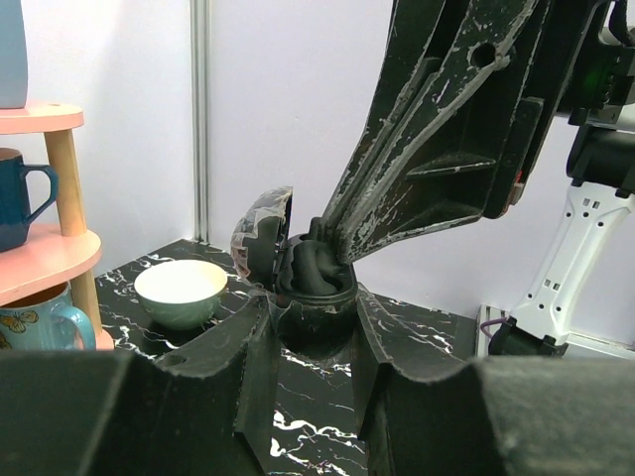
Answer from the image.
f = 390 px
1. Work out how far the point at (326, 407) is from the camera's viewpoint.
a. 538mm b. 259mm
a
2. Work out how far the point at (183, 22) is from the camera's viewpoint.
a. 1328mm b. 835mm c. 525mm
b
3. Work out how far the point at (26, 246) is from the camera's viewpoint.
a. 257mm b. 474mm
b
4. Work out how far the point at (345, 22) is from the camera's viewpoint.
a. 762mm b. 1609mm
a
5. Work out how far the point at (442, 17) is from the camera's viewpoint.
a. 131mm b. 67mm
a
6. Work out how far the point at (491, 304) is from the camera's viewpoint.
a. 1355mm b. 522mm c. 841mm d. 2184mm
c
